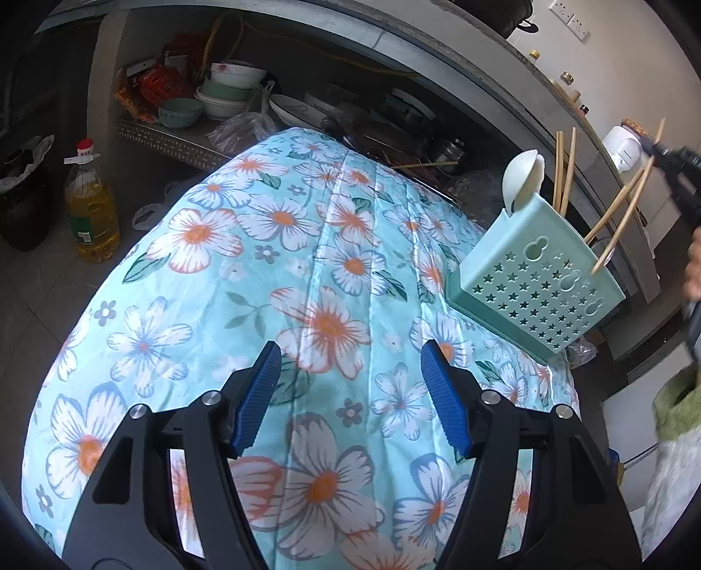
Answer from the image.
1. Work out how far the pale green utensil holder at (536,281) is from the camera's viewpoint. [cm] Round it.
22
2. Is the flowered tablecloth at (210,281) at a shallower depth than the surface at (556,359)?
yes
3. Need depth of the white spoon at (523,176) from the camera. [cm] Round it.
18
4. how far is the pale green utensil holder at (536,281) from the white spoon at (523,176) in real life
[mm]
104
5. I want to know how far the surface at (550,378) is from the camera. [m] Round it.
0.27
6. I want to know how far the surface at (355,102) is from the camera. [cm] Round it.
67
